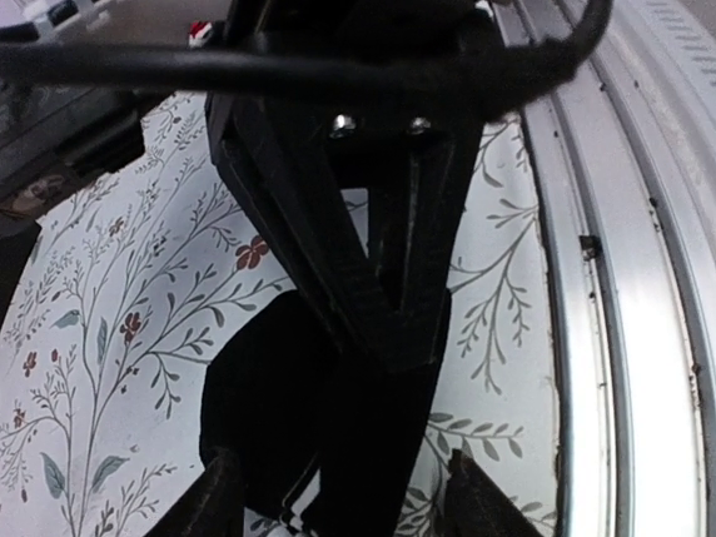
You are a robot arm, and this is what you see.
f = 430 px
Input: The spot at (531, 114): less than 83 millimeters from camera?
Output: No
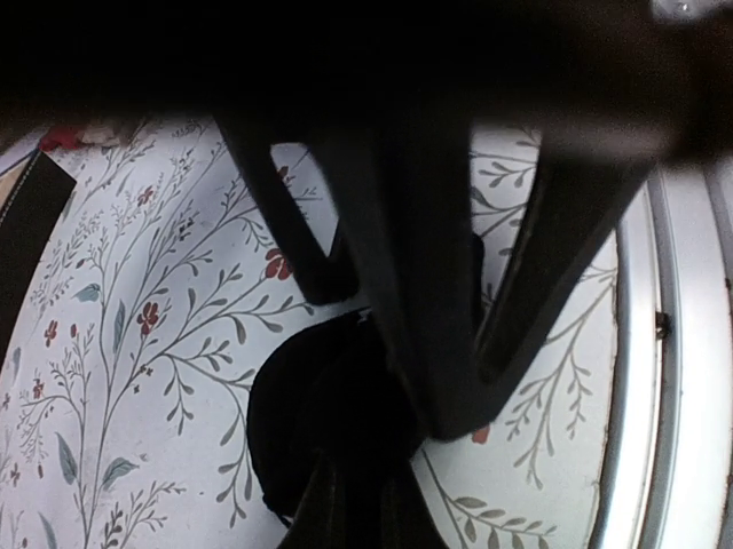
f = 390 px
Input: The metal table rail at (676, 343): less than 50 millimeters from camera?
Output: No
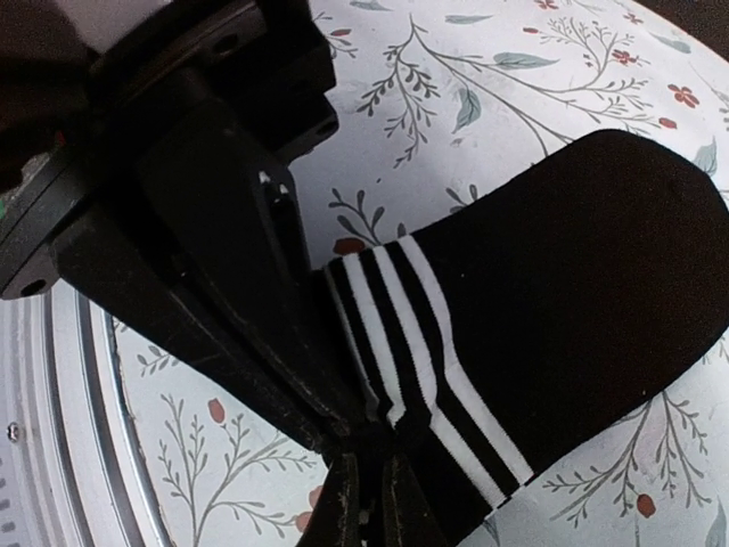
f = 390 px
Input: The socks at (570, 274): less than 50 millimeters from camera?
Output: No
